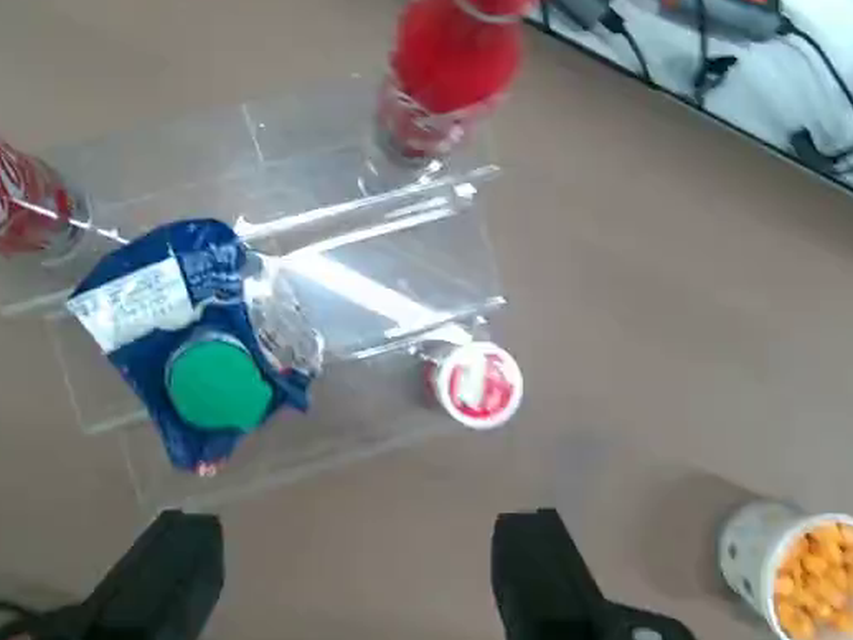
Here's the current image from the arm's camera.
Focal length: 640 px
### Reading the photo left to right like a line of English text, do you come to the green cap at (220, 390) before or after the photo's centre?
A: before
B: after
A: before

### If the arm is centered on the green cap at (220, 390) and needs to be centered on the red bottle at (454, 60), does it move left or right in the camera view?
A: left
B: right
B: right

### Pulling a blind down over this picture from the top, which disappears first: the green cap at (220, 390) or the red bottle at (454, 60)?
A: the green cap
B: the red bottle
B: the red bottle

